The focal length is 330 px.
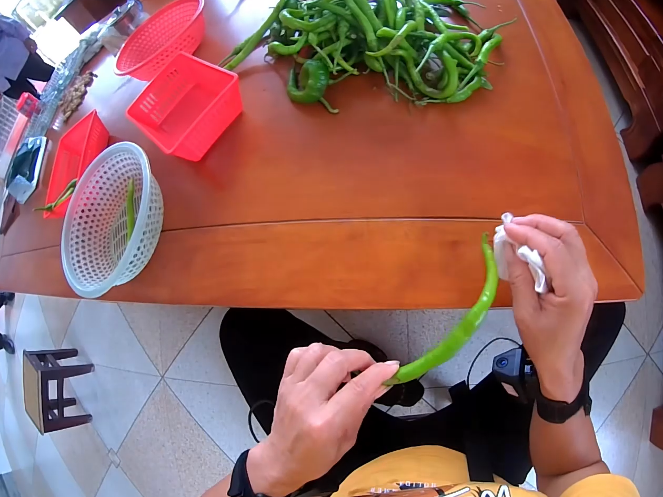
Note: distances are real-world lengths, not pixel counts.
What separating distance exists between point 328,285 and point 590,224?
11.18 inches

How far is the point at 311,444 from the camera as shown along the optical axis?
0.20 m

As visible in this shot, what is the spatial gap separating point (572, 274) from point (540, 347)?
6.1 centimetres

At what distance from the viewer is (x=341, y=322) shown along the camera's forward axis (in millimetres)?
849

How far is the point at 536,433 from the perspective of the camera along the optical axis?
262mm

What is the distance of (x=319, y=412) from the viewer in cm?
19.8

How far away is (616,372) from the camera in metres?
0.67

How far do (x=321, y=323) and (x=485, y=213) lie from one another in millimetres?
618

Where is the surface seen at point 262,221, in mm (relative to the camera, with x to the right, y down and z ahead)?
(-72, -28, 329)

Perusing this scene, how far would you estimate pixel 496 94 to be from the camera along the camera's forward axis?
318mm

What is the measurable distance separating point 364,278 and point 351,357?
9.3 centimetres

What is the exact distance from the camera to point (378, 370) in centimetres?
22.7

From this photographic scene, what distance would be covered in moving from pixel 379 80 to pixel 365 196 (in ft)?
0.50

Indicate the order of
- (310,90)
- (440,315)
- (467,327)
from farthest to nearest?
(440,315) → (310,90) → (467,327)

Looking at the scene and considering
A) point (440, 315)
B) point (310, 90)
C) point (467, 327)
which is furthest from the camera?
point (440, 315)

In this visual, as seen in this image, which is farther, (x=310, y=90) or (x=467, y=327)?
(x=310, y=90)

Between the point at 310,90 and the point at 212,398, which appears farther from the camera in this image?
the point at 212,398

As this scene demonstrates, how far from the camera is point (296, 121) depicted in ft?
1.18

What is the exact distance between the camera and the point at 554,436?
0.24 meters

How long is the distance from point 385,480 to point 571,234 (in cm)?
33.3

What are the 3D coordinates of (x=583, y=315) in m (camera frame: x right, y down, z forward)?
(0.168, 0.043, 0.167)

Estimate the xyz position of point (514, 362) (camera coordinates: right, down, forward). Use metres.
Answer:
(0.168, 0.106, 0.253)
